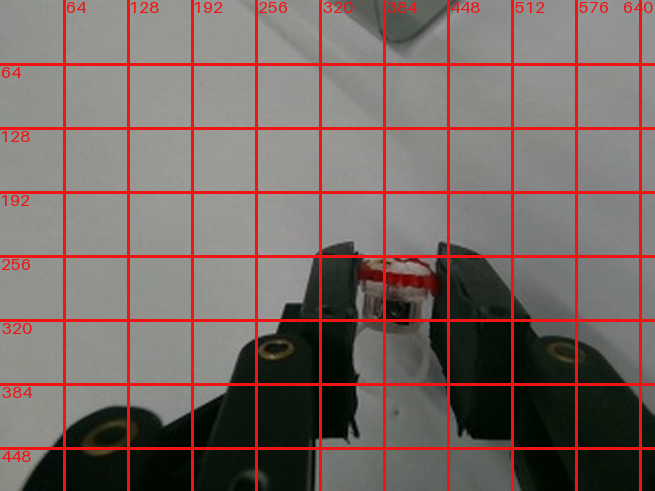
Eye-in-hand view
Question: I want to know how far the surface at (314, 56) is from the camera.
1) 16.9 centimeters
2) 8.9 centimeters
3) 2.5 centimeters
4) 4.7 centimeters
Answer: 1

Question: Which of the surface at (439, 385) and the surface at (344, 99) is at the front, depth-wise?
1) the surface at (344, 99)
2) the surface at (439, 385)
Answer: 2

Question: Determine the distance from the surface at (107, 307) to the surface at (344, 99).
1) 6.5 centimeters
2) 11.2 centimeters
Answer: 2

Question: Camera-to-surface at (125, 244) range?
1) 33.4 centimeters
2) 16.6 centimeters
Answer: 2

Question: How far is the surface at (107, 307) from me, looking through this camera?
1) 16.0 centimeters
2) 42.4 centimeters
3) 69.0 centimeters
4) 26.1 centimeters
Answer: 1

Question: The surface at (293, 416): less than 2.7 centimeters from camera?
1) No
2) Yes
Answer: 1

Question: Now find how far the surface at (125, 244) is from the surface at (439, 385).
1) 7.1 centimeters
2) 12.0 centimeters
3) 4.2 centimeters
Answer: 2

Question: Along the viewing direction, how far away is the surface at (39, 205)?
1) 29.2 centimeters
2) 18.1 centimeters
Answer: 2

